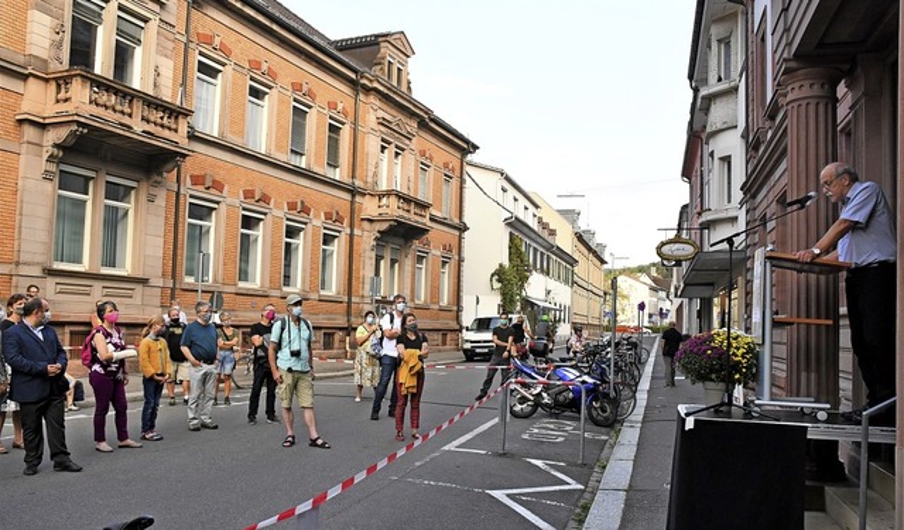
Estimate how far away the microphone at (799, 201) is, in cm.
538.3
